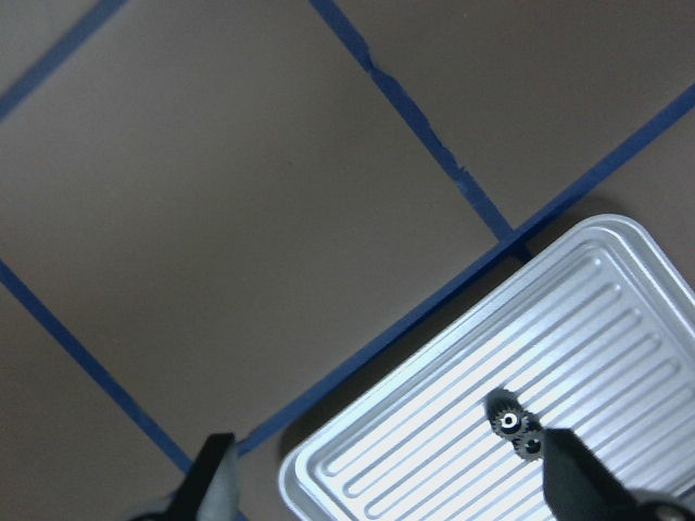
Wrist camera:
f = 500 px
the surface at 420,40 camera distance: 10.6 in
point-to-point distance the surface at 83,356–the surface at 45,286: 1.9 in
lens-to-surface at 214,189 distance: 11.3 in
